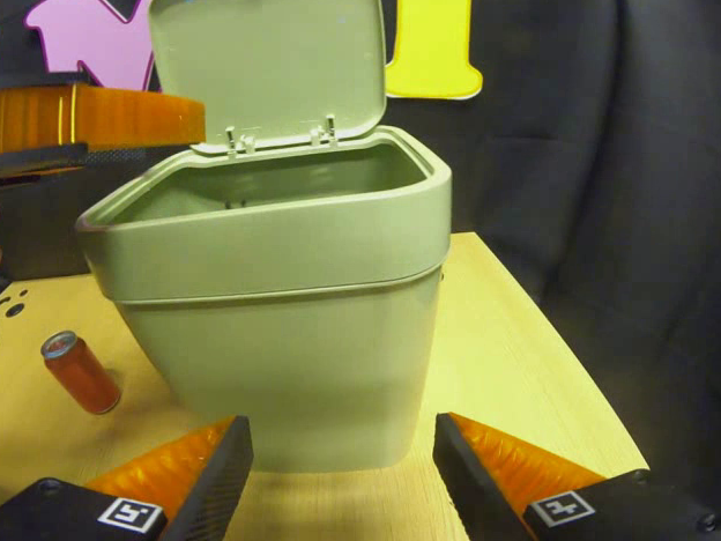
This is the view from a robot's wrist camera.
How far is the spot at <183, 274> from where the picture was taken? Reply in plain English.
Roughly 15.5 cm.
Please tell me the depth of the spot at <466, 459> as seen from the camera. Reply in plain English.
10.3 cm or so.
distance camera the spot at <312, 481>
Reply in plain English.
28.5 cm from the camera.
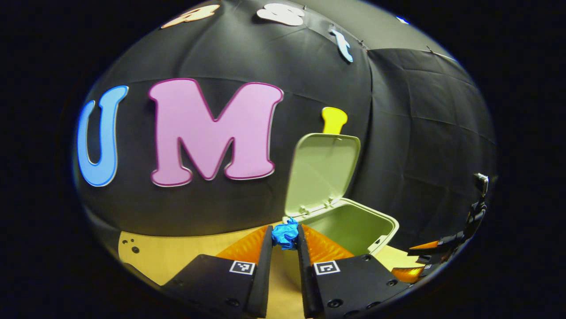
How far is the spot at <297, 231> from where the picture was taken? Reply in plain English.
Roughly 12.0 cm.
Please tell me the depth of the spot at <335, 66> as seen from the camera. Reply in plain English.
40.6 cm or so.
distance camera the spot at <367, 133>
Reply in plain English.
70.9 cm from the camera.
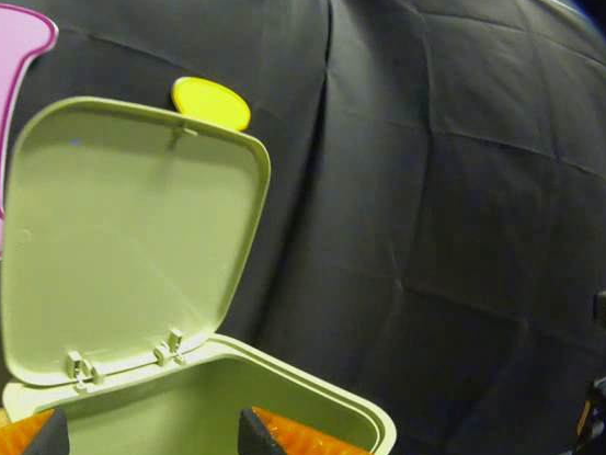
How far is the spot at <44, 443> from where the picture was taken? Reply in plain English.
Roughly 7.8 cm.
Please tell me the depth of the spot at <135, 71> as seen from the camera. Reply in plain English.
34.7 cm or so.
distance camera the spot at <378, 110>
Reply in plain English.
77.1 cm from the camera.
